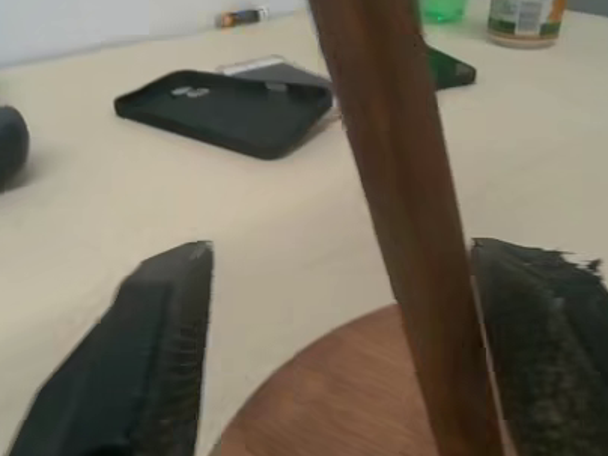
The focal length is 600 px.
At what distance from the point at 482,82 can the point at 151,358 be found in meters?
0.446

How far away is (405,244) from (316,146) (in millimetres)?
277

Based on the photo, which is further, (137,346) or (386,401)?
(386,401)

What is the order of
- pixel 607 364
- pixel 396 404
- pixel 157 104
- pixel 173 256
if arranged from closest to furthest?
pixel 607 364 → pixel 173 256 → pixel 396 404 → pixel 157 104

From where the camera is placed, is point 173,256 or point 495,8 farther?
point 495,8

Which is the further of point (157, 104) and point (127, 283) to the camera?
point (157, 104)

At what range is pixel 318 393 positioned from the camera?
0.162 m

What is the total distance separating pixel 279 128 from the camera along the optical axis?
14.33 inches

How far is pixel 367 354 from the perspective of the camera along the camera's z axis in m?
0.175

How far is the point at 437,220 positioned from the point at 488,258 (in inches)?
0.70

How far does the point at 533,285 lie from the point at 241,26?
64.0cm

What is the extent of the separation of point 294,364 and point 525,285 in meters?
0.103

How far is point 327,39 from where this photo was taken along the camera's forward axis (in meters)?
0.072

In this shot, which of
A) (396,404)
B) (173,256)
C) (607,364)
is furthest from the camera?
(396,404)

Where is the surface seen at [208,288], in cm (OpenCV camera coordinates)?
(-1.6, 1.0, 9.7)

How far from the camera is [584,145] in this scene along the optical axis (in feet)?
1.134

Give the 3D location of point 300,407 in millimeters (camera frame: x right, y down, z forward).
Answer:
(-1, 47, 158)

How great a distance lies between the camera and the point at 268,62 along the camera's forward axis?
51.8cm

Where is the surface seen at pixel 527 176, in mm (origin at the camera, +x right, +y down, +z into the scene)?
(116, -27, 311)

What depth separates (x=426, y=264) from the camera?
0.275ft

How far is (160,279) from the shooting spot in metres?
0.080

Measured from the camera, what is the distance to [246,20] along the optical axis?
26.27 inches

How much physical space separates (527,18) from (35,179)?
1.418 ft
